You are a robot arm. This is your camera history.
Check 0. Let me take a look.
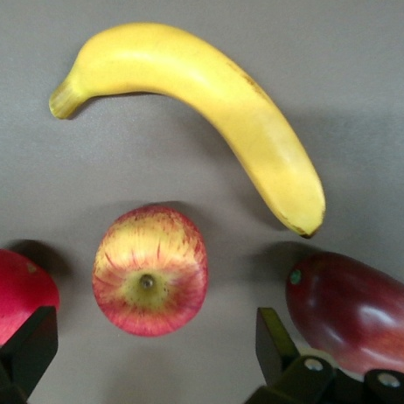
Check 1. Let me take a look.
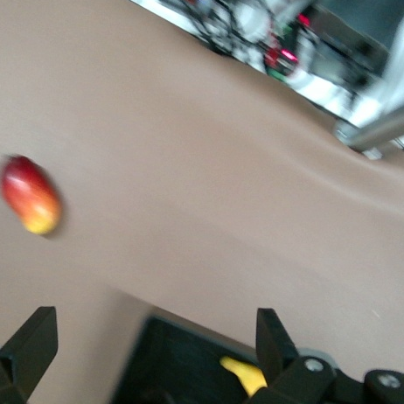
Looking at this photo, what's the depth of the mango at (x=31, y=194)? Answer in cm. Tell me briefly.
I'd say 48.6 cm.
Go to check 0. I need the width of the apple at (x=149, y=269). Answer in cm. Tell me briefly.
Probably around 6.4 cm.
